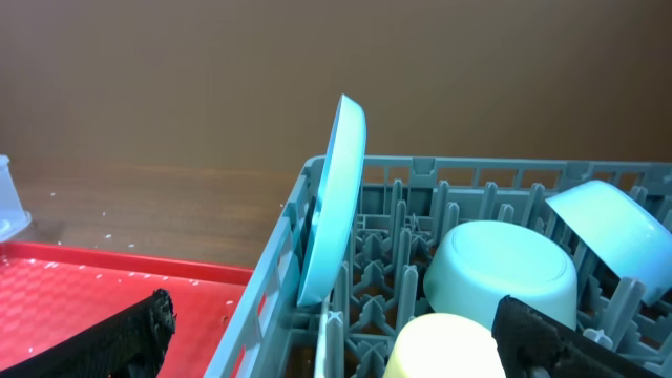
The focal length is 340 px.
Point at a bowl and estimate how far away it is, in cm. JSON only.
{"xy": [628, 239], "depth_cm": 26.5}
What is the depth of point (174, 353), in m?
0.297
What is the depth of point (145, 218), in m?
0.515
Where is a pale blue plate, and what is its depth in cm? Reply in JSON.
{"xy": [343, 161], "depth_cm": 20.0}
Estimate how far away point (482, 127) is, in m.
0.571
